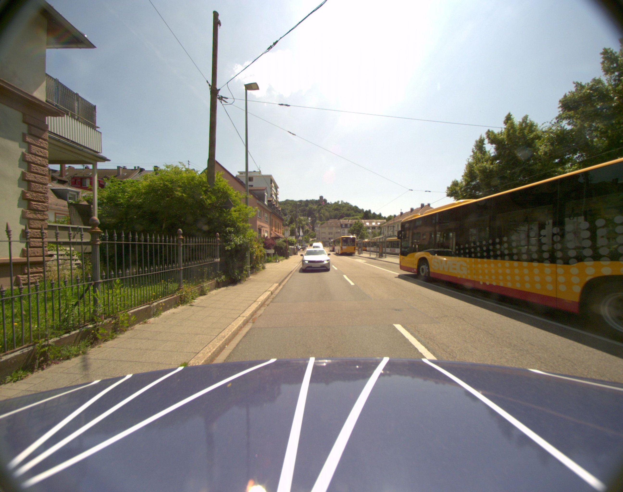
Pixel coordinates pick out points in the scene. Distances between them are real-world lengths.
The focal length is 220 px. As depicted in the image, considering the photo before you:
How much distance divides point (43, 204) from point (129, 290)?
3046 mm

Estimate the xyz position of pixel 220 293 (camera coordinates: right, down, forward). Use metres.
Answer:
(-2.99, 1.45, 7.07)

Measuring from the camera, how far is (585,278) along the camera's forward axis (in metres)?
3.66

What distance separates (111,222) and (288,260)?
16.2m

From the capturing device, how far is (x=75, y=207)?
26.9 ft

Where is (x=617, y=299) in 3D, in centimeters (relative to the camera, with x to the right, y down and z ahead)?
(459, 77, 329)

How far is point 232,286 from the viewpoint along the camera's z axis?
8290mm

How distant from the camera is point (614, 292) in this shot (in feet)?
12.1

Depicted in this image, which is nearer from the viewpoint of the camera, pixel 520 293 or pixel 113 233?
pixel 520 293

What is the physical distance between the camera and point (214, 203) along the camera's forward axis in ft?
25.7

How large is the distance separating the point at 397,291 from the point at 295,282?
464 centimetres

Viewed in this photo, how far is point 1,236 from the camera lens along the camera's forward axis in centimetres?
500

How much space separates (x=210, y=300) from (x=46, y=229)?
4888 mm

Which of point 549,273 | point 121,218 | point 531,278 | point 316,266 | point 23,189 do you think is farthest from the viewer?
point 316,266

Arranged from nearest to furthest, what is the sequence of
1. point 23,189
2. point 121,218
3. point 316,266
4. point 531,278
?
point 531,278 < point 23,189 < point 121,218 < point 316,266

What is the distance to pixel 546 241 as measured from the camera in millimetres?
4239

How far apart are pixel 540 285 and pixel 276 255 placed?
70.5ft

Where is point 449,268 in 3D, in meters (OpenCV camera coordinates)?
(4.57, 0.69, 7.34)

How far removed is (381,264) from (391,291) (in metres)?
12.7

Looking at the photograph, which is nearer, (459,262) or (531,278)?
(531,278)

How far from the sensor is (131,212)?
8.15 m

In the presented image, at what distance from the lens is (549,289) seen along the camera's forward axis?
4197 mm

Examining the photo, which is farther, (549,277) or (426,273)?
(426,273)
